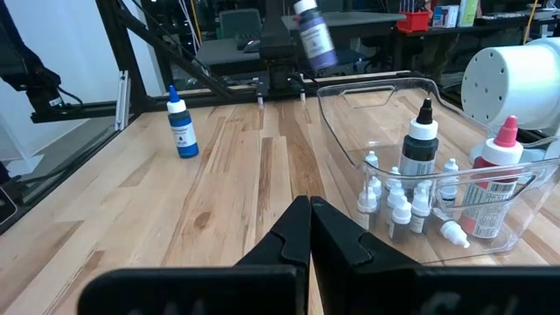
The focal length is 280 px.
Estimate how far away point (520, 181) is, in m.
0.230
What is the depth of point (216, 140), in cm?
54.5
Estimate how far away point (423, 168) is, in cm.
29.9
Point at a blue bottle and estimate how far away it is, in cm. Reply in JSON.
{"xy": [179, 116], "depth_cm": 45.3}
